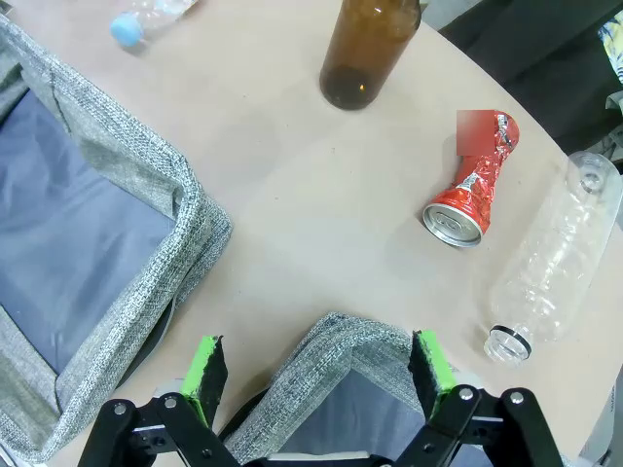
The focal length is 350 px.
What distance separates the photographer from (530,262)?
0.998ft

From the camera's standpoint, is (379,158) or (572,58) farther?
(572,58)

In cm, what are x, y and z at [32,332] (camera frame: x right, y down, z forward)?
(-22.9, 7.5, 21.5)

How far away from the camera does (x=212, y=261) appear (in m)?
0.255

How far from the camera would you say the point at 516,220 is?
0.308 metres

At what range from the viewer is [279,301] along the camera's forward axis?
261 mm

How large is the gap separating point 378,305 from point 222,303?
0.121 metres

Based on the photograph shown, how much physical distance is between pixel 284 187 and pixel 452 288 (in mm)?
166

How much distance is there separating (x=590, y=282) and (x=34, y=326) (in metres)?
0.561

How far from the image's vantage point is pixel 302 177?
27.9cm

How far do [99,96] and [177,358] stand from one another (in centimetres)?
18.9

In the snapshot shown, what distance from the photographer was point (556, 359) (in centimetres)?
29.4

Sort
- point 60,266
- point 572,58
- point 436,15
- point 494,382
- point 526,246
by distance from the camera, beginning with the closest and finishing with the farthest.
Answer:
point 60,266
point 494,382
point 526,246
point 572,58
point 436,15

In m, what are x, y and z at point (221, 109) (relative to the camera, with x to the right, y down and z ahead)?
(-0.077, -0.111, 0.278)

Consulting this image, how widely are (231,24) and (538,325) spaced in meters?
0.428

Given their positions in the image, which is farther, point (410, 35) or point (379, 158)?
point (379, 158)

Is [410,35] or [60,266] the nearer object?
[410,35]

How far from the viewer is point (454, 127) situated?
31.2 centimetres

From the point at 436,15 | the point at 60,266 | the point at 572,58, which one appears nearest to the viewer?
the point at 60,266

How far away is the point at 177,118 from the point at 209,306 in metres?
0.159

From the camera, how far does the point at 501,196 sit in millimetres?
310

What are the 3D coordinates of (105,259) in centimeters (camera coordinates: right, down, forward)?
(-15.9, 1.5, 23.8)

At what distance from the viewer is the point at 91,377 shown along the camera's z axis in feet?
0.476
